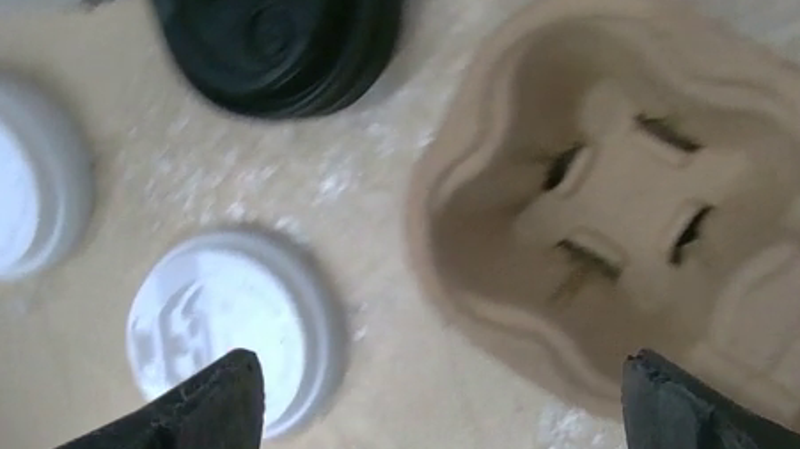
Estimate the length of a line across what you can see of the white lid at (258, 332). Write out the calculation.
Real span ≈ 8.9 cm
Edge pixels: (139, 293), (345, 360)
Apparent span = sqrt((345 - 139)^2 + (360 - 293)^2) = 217 px
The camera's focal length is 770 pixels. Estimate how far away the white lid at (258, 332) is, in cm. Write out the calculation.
Depth = focal length * real span / apparent span = 770 * 8.9 / 217 = 31.6 cm
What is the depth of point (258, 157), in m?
0.31
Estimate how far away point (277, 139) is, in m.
0.31
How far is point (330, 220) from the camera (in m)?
0.31
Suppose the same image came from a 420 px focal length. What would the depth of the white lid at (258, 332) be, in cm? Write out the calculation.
Depth = focal length * real span / apparent span = 420 * 8.9 / 217 = 17.2 cm
